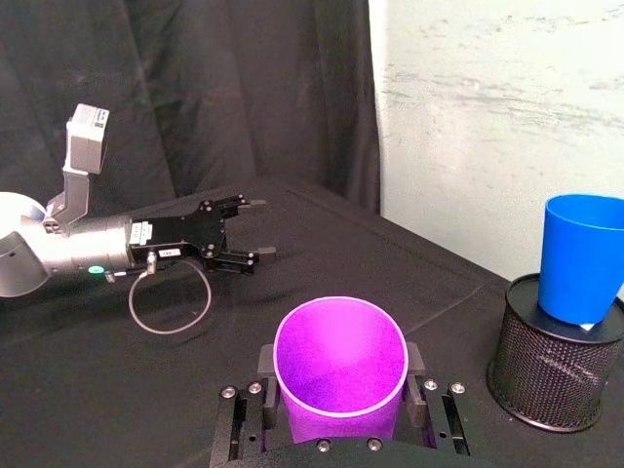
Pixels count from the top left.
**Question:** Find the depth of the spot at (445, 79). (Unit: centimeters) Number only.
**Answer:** 80.2

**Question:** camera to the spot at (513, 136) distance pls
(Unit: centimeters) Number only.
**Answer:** 70.7

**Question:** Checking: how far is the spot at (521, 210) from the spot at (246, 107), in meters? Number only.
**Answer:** 0.606

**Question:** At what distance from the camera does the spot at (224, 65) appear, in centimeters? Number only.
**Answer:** 78.9

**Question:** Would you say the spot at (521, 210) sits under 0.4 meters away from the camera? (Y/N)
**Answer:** N

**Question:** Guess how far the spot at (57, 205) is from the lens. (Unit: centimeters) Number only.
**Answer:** 35.0

